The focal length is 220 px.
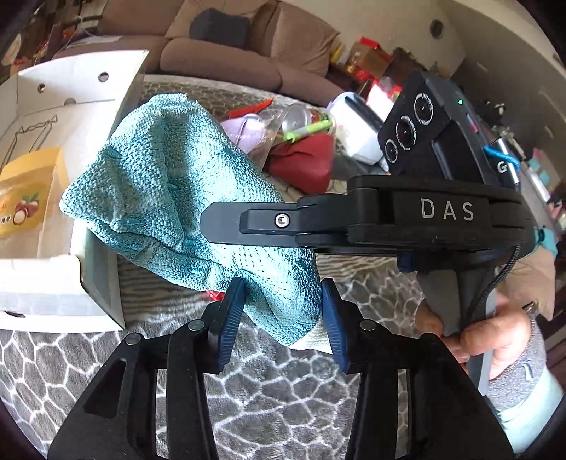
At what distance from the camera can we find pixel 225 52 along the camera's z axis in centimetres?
81.4

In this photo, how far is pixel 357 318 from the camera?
0.081 meters

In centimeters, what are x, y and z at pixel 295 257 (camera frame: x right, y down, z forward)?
(0.7, 1.4, 10.3)

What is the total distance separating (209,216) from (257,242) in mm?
24

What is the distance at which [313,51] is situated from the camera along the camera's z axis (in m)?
1.217

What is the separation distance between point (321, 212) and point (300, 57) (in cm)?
168.6

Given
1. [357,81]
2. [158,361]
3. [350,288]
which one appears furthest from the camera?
[357,81]

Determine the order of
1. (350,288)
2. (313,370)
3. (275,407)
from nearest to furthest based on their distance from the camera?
(275,407), (313,370), (350,288)

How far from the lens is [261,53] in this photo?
3.759 ft

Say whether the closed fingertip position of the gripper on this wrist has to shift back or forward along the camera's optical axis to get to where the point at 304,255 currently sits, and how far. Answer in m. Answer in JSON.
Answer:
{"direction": "back", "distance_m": 0.028}

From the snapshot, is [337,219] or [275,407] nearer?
[337,219]

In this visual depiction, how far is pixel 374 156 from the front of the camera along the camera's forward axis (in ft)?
1.691

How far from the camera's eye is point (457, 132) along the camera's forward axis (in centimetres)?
7.1

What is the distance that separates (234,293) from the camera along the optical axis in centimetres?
10.0

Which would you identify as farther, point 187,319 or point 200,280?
point 187,319

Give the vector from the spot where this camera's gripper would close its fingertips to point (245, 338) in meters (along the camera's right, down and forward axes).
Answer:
(-0.030, 0.058, 0.036)

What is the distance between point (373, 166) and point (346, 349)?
23.17 inches

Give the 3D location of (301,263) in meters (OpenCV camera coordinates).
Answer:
(0.010, 0.016, 0.104)

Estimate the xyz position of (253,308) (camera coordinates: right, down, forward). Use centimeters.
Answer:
(-1.6, 4.7, 12.3)

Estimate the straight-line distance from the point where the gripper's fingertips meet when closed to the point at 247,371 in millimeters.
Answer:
88

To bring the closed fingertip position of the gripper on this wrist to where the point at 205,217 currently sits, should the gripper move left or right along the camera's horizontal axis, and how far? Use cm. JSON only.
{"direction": "left", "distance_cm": 3.2}

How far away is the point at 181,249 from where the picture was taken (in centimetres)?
10.8

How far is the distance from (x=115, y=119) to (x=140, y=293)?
0.454 feet

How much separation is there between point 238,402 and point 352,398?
0.116 meters

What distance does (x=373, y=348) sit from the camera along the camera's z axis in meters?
0.063

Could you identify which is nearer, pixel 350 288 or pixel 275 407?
pixel 275 407

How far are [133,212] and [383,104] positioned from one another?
2.080 feet
